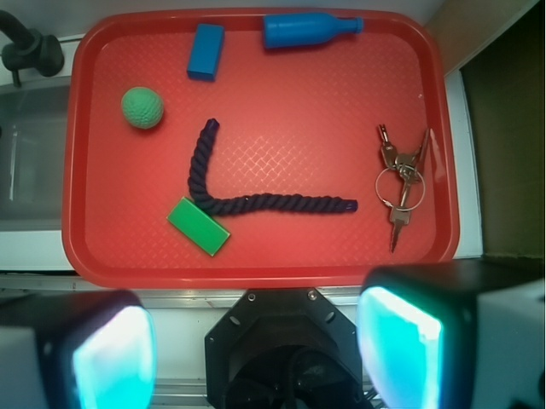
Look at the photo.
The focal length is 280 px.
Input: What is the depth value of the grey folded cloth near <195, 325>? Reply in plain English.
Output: This photo doesn't show any grey folded cloth.
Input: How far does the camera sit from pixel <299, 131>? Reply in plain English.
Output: The distance from the camera to pixel <299, 131> is 306 mm.
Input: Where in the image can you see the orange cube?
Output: This photo doesn't show any orange cube.
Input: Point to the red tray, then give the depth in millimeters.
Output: <255, 273>, 279 mm
